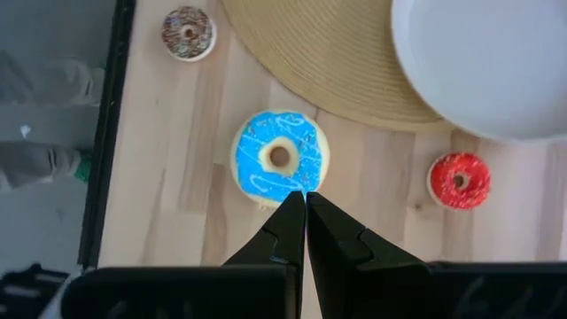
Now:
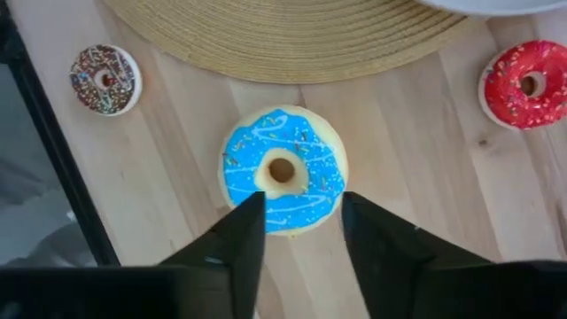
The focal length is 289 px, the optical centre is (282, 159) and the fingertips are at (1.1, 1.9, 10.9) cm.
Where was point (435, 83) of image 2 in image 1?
[405, 152]
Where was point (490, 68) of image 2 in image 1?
[441, 158]
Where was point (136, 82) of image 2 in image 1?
[210, 46]
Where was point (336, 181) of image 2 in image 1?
[314, 179]
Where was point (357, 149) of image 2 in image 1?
[335, 170]
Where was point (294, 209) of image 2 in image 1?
[276, 184]
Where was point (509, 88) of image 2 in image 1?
[447, 174]
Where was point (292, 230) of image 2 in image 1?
[266, 200]
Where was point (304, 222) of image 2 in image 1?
[279, 198]
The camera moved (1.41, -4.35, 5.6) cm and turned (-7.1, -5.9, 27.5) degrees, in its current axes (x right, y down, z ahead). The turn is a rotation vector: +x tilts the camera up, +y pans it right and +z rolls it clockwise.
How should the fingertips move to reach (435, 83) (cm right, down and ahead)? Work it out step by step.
Same point in image 1: (405, 152)
Lens distortion: small
Without the rotation = (405, 152) rotated by (7.1, 5.9, -27.5) degrees = (417, 48)
Parallax in y = 48 - 83 = -35 px
Pixels from centre = 48 - 159 = -111 px
Depth = (focal length * move down - pixels from centre * move ahead) / parallax = (289 * (-4.35) - (-111) * 5.6) / (-35) = (-1257.15 - (-621.6)) / (-35) = -635.55 / (-35) = 18.2 cm
Right of the camera = (x - centre x) * depth / focal length = (435 - 282) * 18.2 / 289 = 9.6 cm
Down from the camera = (y - centre y) * depth / focal length = (83 - 159) * 18.2 / 289 = -4.8 cm
Offset = (right, down, depth) - fingertips = (9.6, -4.8, 18.2) - (1.1, 1.9, 10.9) = (8.5, -6.7, 7.3) cm
If I closed now, would that point be between the fingertips? no
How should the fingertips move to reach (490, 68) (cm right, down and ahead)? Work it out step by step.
Same point in image 1: (441, 158)
Lens distortion: small
Without the rotation = (441, 158) rotated by (7.1, 5.9, -27.5) degrees = (456, 34)
Parallax in x = 456 - 490 = -34 px
Pixels from centre = 456 - 282 = 174 px
Depth = (focal length * move right - pixels from centre * move ahead) / parallax = (289 * 1.41 - 174 * 5.6) / (-34) = (407.49 - 974.4) / (-34) = -566.91 / (-34) = 16.7 cm
Right of the camera ≈ 12.2 cm
Down from the camera ≈ -5.3 cm
Offset = (right, down, depth) - fingertips = (12.2, -5.3, 16.7) - (1.1, 1.9, 10.9) = (11.1, -7.2, 5.8) cm
If I closed now, would that point be between the fingertips? no
